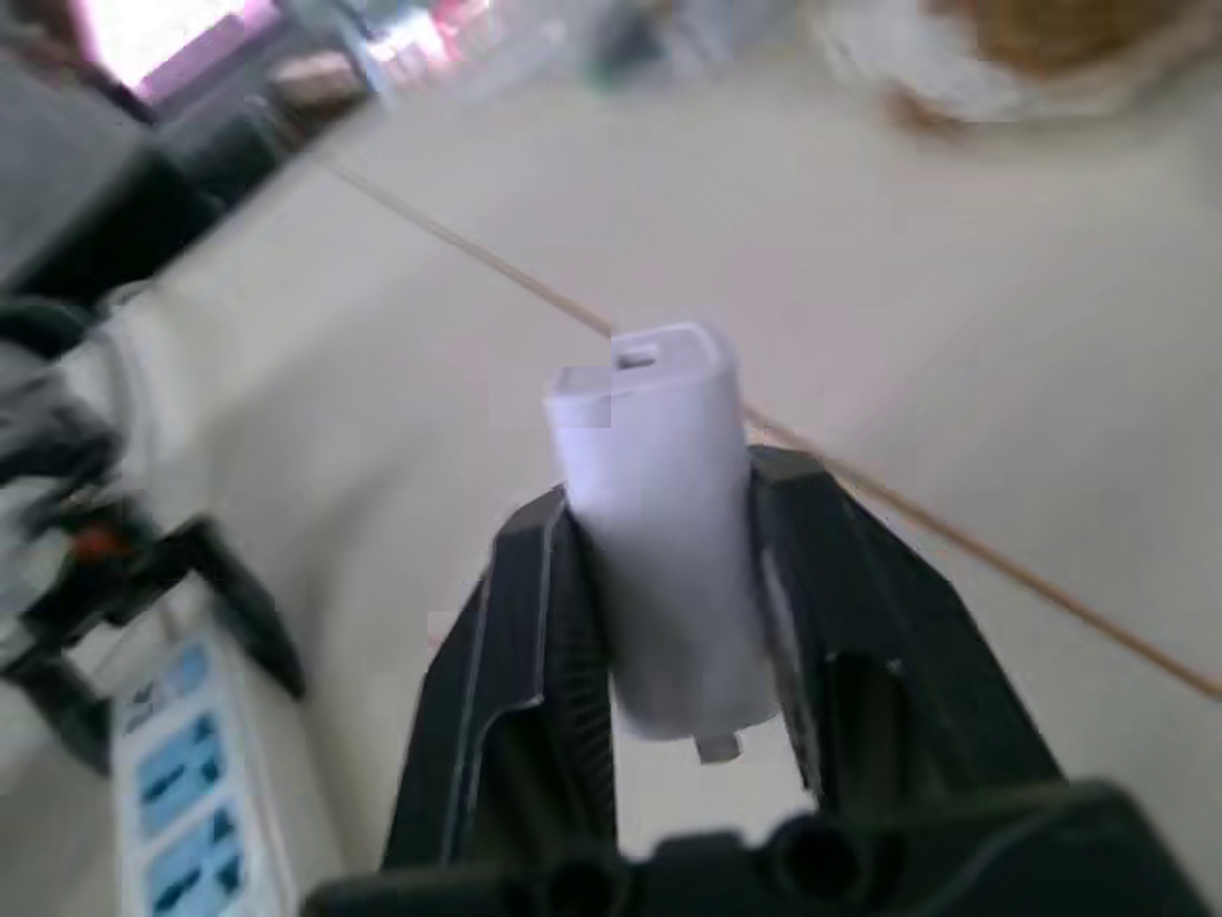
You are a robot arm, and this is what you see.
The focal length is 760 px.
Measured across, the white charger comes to 1.8 cm.
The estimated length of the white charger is 5.5 cm.
